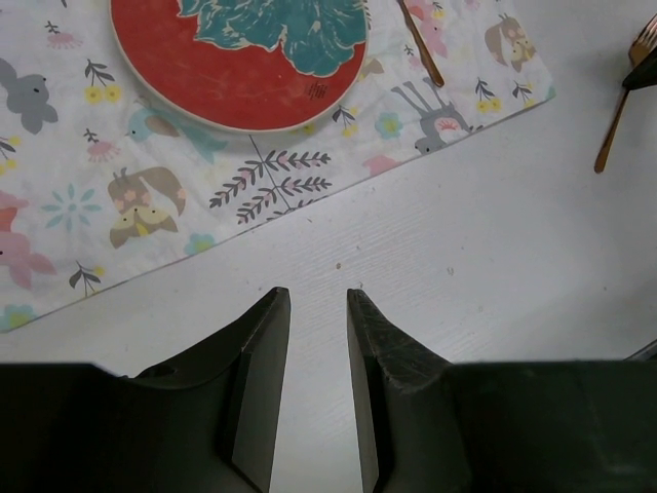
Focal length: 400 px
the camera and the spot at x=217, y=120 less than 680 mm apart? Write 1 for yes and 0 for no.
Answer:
1
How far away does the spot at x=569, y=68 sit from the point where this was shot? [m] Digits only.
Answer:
0.442
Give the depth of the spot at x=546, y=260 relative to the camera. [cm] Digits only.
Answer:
40.3
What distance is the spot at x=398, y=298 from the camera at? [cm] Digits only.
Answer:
36.2
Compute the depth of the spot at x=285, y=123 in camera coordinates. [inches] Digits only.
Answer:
13.2
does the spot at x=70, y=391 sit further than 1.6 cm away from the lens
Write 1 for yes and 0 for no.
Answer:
1
